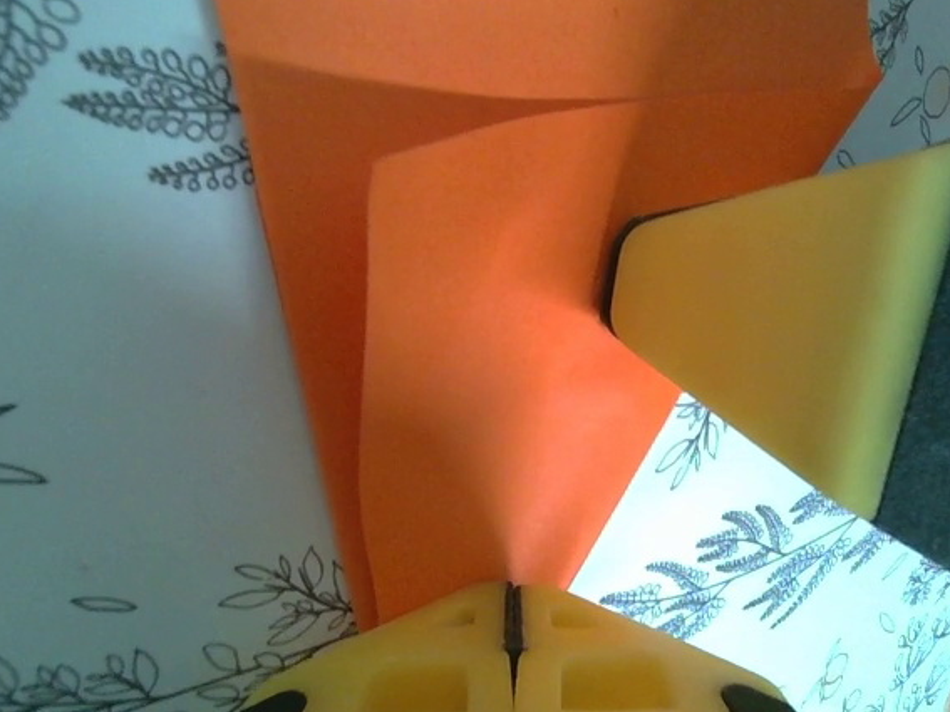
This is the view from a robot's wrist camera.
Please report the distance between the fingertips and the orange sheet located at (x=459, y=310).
Roughly 0.046m
